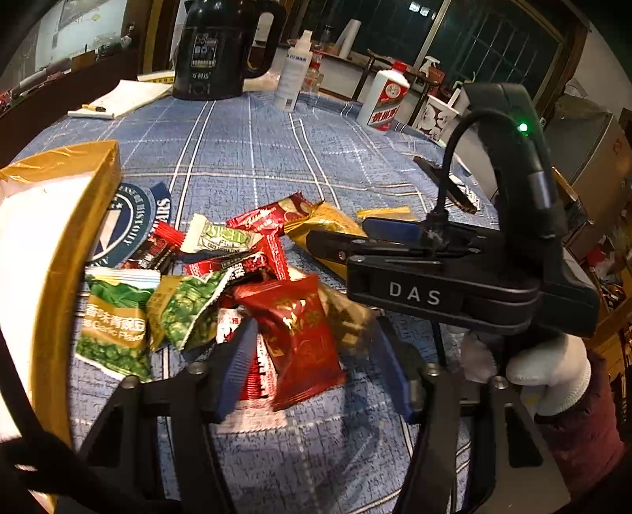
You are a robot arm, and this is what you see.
Do you think the point at [351, 85] or the point at [505, 221] is closer to the camera?
=> the point at [505, 221]
Do you think the point at [369, 233] or the point at [394, 368] is closer to the camera?
=> the point at [394, 368]
Do you think the point at [232, 208] or the point at [444, 278] is closer to the camera?
=> the point at [444, 278]
What is the Euclidean distance between the point at [232, 208] and the point at [351, 85]?
=> approximately 145.5 centimeters
what depth is the point at [451, 282] at
=> approximately 7.4 centimeters
Please give distance of the point at [394, 368] from the point at [369, 233].
=> approximately 13.4 centimeters
